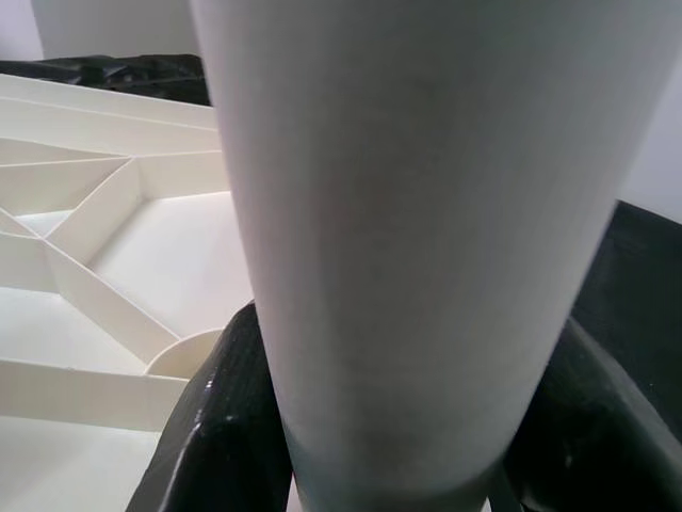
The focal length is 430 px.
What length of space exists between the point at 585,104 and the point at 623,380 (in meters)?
0.041

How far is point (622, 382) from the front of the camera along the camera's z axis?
60mm

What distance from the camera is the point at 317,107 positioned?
0.041 m

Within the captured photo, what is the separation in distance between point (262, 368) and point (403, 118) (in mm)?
40

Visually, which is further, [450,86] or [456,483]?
[456,483]

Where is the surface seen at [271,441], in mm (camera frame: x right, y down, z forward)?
(-10, 27, 61)

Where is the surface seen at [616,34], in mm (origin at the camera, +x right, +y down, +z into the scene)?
(24, -19, 38)

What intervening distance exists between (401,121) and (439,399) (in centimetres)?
3.2

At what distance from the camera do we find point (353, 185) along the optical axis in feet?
0.144

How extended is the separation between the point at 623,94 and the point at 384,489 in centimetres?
5.5

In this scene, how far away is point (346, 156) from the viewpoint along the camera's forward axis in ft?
0.140

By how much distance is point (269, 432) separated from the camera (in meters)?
0.060

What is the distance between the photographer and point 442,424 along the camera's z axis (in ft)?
0.172

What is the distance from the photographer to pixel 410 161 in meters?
0.042

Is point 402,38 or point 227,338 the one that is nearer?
point 402,38

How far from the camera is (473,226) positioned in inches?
1.78

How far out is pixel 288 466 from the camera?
0.065 meters

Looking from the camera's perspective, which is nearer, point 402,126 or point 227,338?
point 402,126

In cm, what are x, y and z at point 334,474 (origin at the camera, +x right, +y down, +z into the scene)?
(-0.1, 3.1, 5.9)

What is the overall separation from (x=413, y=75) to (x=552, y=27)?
12 millimetres

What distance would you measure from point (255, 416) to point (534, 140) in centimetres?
4.7
